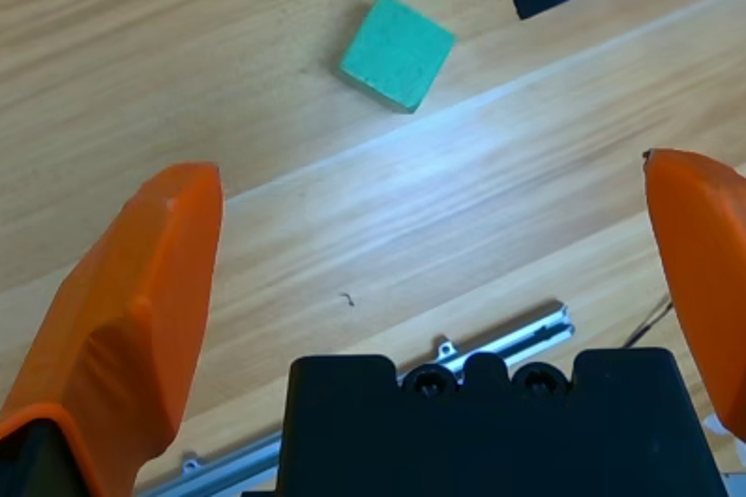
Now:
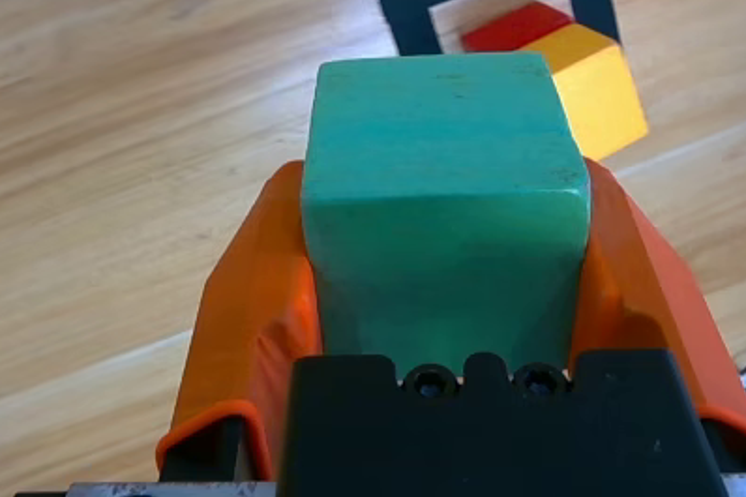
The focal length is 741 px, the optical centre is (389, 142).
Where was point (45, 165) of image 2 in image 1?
out of view
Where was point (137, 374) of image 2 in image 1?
[239, 224]
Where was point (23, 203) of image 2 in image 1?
[140, 34]
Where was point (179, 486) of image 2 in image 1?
on the gripper
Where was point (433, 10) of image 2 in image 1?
out of view
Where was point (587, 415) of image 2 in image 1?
on the gripper
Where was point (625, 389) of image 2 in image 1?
on the gripper
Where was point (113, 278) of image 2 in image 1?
[219, 114]
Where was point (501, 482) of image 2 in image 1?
on the gripper
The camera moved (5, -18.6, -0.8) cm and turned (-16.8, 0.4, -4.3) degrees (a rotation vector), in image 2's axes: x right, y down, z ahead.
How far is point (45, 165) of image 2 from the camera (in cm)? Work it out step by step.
In image 1: out of view, so can't triangulate
Depth: about 32.2 cm
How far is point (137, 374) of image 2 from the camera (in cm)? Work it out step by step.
In image 1: (239, 224)
Lens distortion: small
Corrected for the turn = (239, 224) rotated by (16.8, -0.4, 4.3) degrees = (234, -7)
Disparity in y = -7 - 374 = -381 px
Pixels from centre = -7 - 142 = -149 px
Depth = (focal length * move down - pixels from centre * move ahead) / disparity = (741 * (-18.6) - (-149) * (-0.8)) / (-381) = (-13782.6 - 119.2) / (-381) = -13901.8 / (-381) = 36.5 cm
